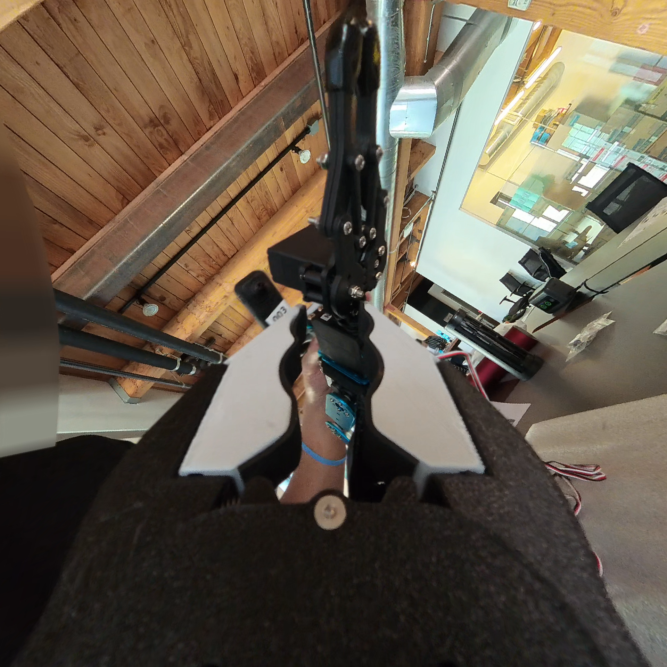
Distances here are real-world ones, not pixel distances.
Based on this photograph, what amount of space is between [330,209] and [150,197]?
2.370 meters

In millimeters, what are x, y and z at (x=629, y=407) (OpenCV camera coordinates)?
(275, 69, 260)

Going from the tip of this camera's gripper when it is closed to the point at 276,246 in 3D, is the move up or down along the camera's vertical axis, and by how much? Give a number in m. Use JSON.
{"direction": "up", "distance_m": 0.048}

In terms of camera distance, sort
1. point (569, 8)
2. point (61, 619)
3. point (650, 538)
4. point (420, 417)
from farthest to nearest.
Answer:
point (569, 8) > point (650, 538) > point (420, 417) > point (61, 619)

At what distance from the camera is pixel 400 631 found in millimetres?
39

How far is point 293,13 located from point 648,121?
364.0cm

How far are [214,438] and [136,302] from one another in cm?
294.2

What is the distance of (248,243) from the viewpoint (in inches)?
118.77

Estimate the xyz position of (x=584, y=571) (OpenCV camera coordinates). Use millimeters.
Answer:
(43, 40, 47)

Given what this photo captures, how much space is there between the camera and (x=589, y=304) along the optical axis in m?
0.525

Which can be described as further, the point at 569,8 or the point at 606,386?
the point at 569,8

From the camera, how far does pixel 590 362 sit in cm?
38.1

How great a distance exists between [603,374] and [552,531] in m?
0.401

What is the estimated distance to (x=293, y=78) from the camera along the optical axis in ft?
6.862

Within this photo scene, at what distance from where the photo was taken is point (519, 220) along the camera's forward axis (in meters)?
4.654

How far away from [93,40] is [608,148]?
481.2 centimetres

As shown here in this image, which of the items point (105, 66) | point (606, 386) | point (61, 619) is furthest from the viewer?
point (105, 66)

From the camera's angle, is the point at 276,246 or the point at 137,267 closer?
the point at 276,246

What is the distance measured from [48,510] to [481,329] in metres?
0.646

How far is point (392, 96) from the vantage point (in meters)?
2.369

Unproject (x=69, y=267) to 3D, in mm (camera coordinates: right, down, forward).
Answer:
(-1713, -427, 1814)

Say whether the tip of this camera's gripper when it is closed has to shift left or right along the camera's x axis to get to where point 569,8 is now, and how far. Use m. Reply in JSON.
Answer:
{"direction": "right", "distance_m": 1.391}

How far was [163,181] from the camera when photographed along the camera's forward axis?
194.7cm

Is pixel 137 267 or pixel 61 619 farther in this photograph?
pixel 137 267

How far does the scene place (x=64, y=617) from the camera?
4.3 centimetres

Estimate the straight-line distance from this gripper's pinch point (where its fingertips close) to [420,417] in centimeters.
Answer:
9.0

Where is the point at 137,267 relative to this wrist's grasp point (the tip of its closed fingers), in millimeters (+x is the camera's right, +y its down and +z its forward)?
(-1342, -435, 1760)
